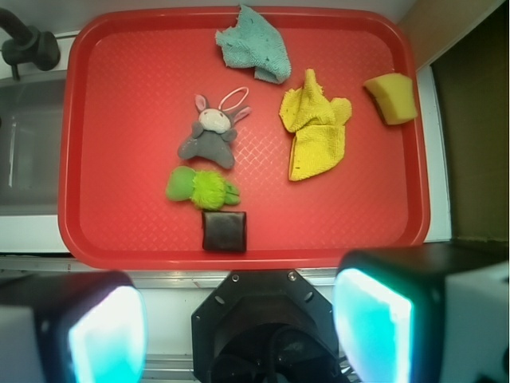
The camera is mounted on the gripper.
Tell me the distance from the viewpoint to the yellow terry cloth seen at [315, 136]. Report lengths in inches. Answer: Maybe 10.0 in.
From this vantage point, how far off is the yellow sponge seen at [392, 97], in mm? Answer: I'd say 263 mm.
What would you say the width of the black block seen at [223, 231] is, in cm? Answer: It measures about 4.2 cm.
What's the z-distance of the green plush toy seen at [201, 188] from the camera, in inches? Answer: I'd estimate 10.2 in.
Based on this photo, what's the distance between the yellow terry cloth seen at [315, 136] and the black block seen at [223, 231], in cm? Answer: About 12.9 cm, straight-line.
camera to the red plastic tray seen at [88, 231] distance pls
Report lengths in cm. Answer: Somewhere near 27.4 cm.
